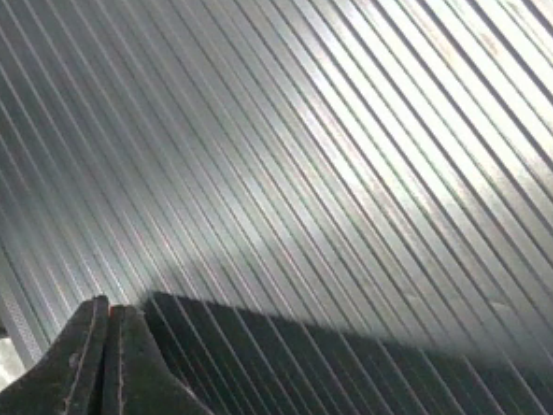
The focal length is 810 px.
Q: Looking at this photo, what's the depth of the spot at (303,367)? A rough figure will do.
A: 0.13 m
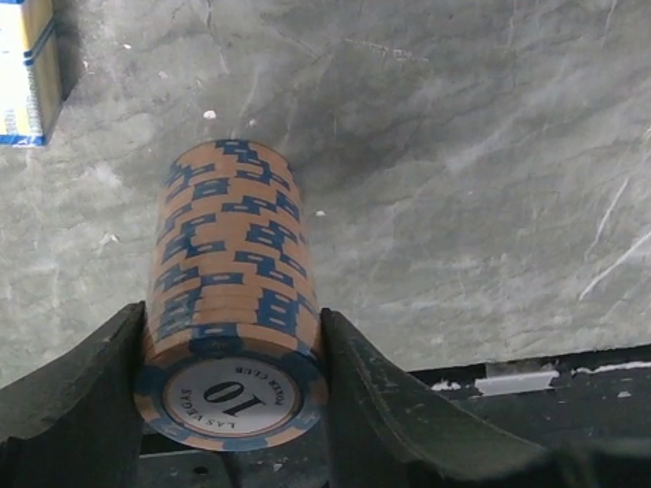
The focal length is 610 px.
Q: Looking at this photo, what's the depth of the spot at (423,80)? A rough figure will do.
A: 0.16 m
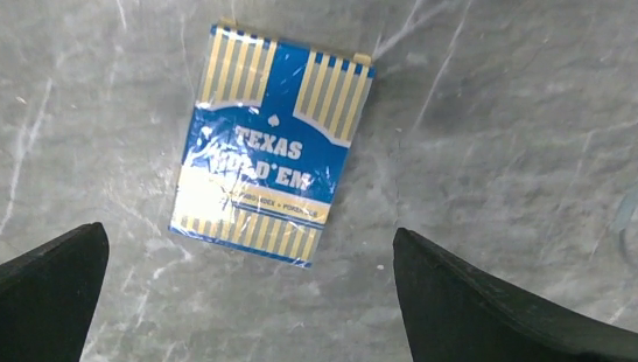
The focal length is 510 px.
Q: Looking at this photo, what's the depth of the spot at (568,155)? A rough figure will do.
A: 0.23 m
